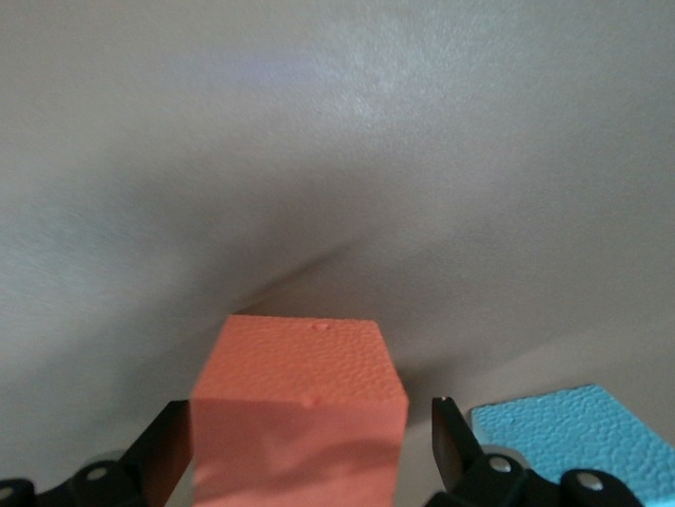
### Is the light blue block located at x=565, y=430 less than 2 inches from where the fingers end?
no

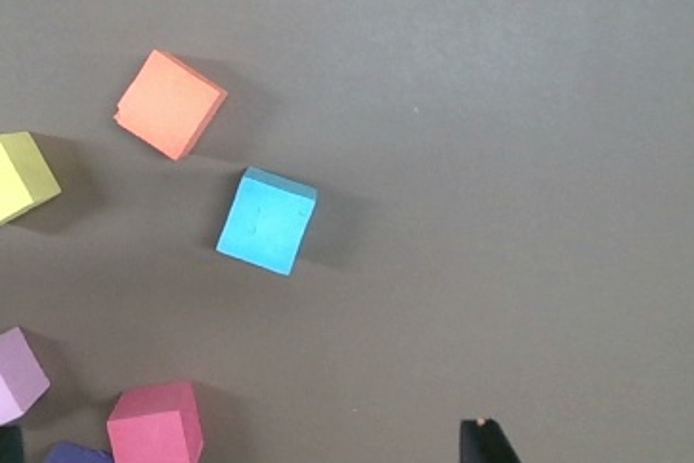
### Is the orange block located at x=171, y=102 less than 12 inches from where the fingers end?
no

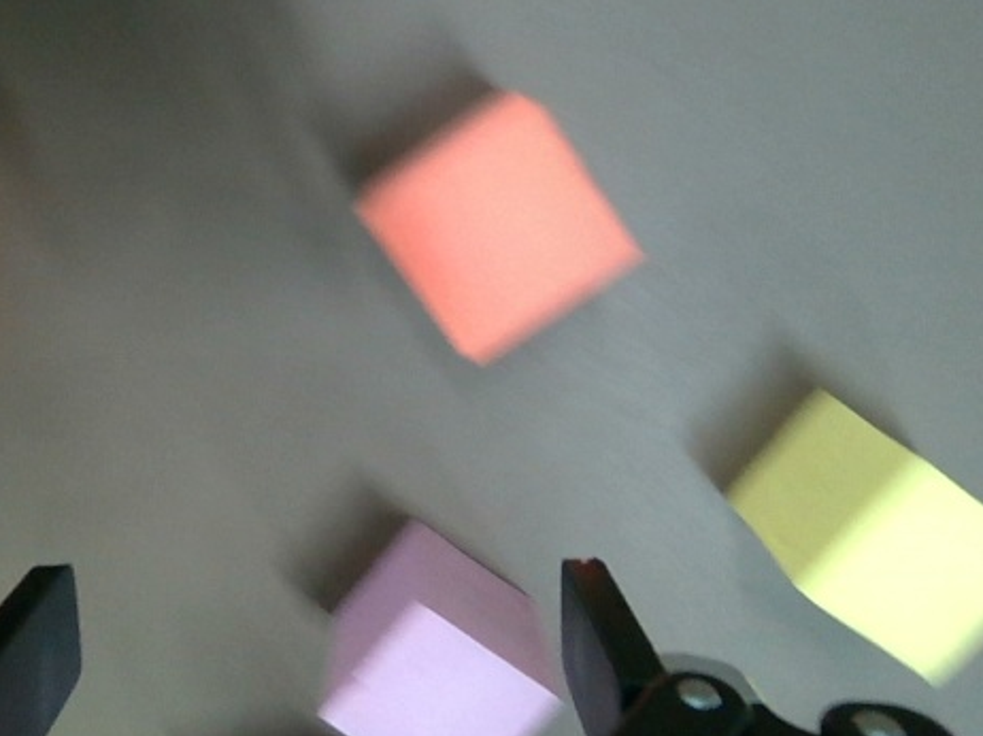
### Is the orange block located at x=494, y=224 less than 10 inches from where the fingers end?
yes

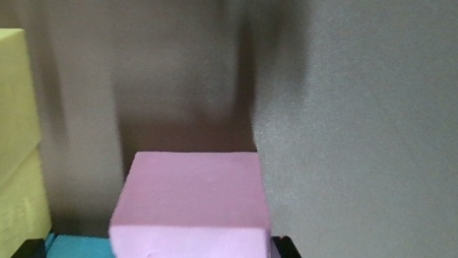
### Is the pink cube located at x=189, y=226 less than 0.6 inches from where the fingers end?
no

